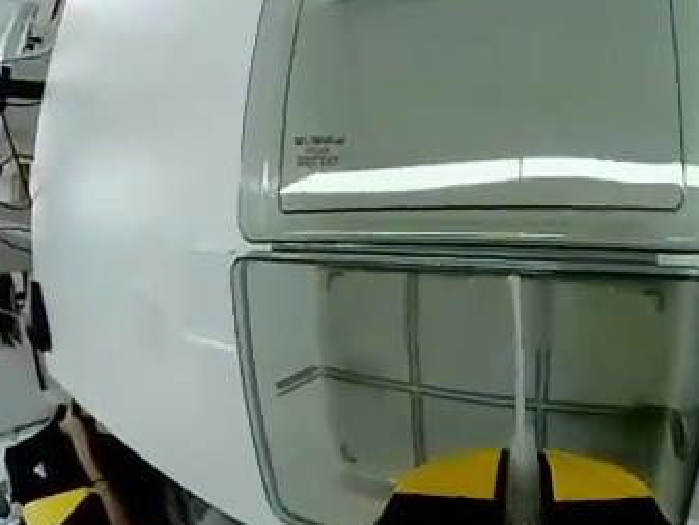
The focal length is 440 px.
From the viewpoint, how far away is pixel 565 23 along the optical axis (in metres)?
0.113

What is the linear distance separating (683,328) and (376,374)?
0.126 m

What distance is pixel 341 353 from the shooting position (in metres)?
0.198

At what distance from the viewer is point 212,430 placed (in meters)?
0.274

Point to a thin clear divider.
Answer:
(519, 364)

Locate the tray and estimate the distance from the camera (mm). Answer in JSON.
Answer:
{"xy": [349, 374], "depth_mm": 197}

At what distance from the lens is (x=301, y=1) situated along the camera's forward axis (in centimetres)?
16.2

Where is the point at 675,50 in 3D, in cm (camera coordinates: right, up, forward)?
(8.6, 6.2, 8.7)

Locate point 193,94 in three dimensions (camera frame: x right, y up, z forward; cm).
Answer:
(-10.7, 10.2, 25.6)

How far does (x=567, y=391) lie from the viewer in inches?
5.55

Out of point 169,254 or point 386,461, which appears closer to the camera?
point 386,461

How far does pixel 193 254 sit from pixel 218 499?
180mm

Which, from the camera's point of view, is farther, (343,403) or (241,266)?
(343,403)

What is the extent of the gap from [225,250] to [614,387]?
20.4 cm

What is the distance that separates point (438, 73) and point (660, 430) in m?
0.153

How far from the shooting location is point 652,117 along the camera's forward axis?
0.095m

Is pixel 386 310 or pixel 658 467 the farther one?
pixel 386 310

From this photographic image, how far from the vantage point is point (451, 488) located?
82mm

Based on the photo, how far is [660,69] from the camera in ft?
0.304
